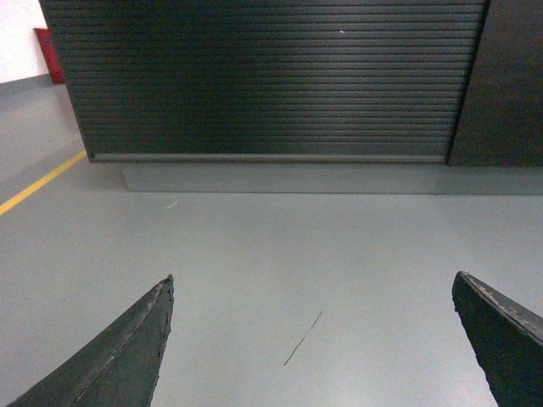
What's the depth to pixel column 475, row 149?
about 45.5 inches
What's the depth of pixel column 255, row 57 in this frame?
about 41.5 inches
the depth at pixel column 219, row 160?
about 48.7 inches
